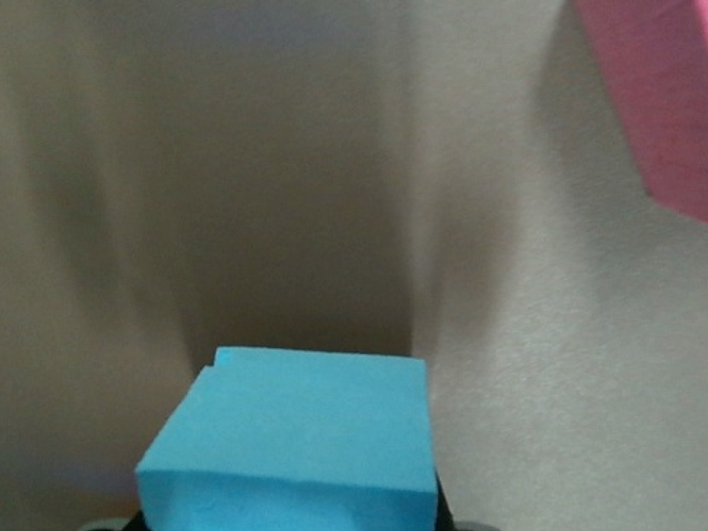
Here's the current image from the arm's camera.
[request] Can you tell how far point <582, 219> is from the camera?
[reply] Roughly 15.8 cm from the viewpoint.
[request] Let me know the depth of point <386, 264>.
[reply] 16.9 cm, roughly.
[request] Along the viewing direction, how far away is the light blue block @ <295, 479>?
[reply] About 11.0 cm.
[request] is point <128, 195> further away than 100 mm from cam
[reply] yep
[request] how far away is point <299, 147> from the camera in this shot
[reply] 16.3 cm, roughly.
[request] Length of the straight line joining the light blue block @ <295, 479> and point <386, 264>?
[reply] roughly 7.6 cm
